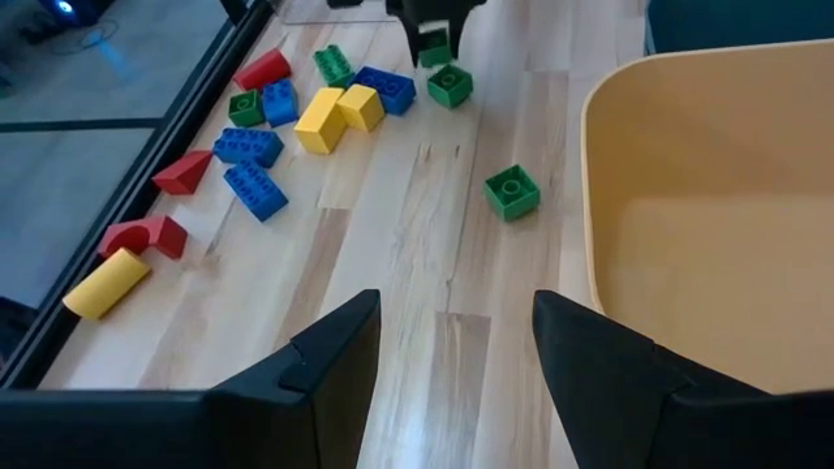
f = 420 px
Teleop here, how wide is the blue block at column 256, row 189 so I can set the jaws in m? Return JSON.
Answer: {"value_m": 0.031}
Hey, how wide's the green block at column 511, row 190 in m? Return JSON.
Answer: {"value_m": 0.037}
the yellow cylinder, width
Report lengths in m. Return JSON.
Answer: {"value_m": 0.030}
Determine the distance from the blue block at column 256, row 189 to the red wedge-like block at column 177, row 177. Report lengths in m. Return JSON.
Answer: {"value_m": 0.094}
